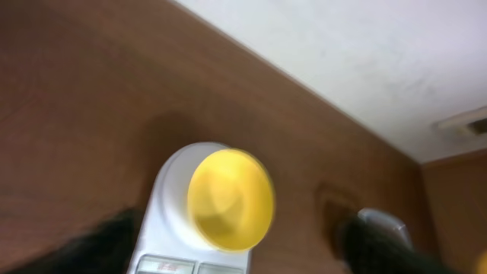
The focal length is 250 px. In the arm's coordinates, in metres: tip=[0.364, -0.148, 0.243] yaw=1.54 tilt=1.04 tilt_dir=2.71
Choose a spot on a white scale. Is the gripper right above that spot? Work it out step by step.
White scale: at (170, 253)
Spot straight below the gripper: (119, 246)
Error right in the image ≈ 0.052 m
Error up in the image ≈ -0.006 m
Image right, in the arm's axes = (cos(yaw), sin(yaw)) = (cos(1.54), sin(1.54)) = (0.031, 1.000)
Image up, in the arm's axes = (-sin(yaw), cos(yaw)) = (-1.000, 0.031)
Move = error right × image right + error up × image up = 0.052 × (0.031, 1.000) + (-0.006) × (-1.000, 0.031) = (0.008, 0.052) m
Goal = tip + move = (0.364, -0.148) + (0.008, 0.052) = (0.372, -0.096) m
Distance to move = √(0.008² + 0.052²) = 0.053 m
Lined up (within 0.02 m)? 0.053 ≥ 0.02, so no
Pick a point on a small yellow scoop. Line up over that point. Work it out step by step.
Small yellow scoop: at (230, 194)
Spot straight below the gripper: (119, 246)
Error right in the image ≈ 0.121 m
Error up in the image ≈ 0.071 m
Image right, in the arm's axes = (cos(yaw), sin(yaw)) = (cos(1.54), sin(1.54)) = (0.031, 1.000)
Image up, in the arm's axes = (-sin(yaw), cos(yaw)) = (-1.000, 0.031)
Move = error right × image right + error up × image up = 0.121 × (0.031, 1.000) + 0.071 × (-1.000, 0.031) = (-0.067, 0.123) m
Goal = tip + move = (0.364, -0.148) + (-0.067, 0.123) = (0.297, -0.025) m
Distance to move = √((-0.067)² + 0.123²) = 0.140 m
Lined up before the move (within 0.02 m)? 0.140 ≥ 0.02, so no
